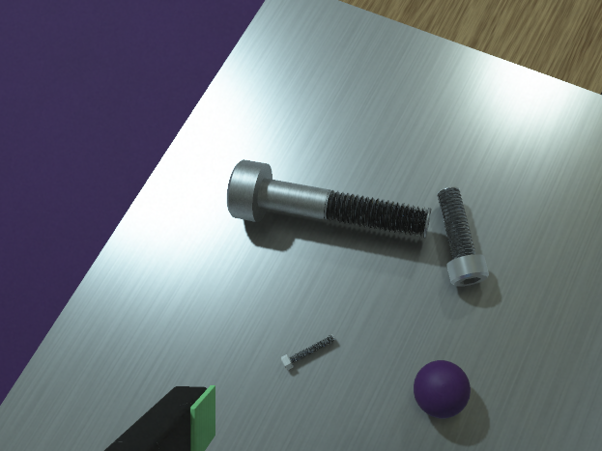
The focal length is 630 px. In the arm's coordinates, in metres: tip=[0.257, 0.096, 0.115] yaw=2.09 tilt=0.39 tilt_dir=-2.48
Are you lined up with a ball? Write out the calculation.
Ball: at (442, 389)
Spot straight below the gripper: (406, 438)
Error right in the image ≈ 0.016 m
Error up in the image ≈ 0.020 m
Image right, in the arm's axes = (cos(yaw), sin(yaw)) = (cos(2.09), sin(2.09)) = (-0.496, 0.868)
Image up, in the arm's axes = (-sin(yaw), cos(yaw)) = (-0.868, -0.496)
Move = error right · image right + error up · image up = 0.016 · (-0.496, 0.868) + 0.020 · (-0.868, -0.496) = (-0.025, 0.004) m
Target = tip + move = (0.257, 0.096) + (-0.025, 0.004) = (0.232, 0.100) m
Distance to move = √((-0.025)² + 0.004²) = 0.025 m
Lined up (within 0.02 m)? 0.025 ≥ 0.02, so no
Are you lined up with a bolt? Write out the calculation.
Bolt: at (304, 352)
Spot straight below the gripper: (406, 438)
Error right in the image ≈ -0.048 m
Error up in the image ≈ 0.038 m
Image right, in the arm's axes = (cos(yaw), sin(yaw)) = (cos(2.09), sin(2.09)) = (-0.496, 0.868)
Image up, in the arm's axes = (-sin(yaw), cos(yaw)) = (-0.868, -0.496)
Move = error right · image right + error up · image up = -0.048 · (-0.496, 0.868) + 0.038 · (-0.868, -0.496) = (-0.009, -0.061) m
Target = tip + move = (0.257, 0.096) + (-0.009, -0.061) = (0.248, 0.035) m
Distance to move = √((-0.009)² + (-0.061)²) = 0.062 m
Lined up (within 0.02 m)? 0.062 ≥ 0.02, so no
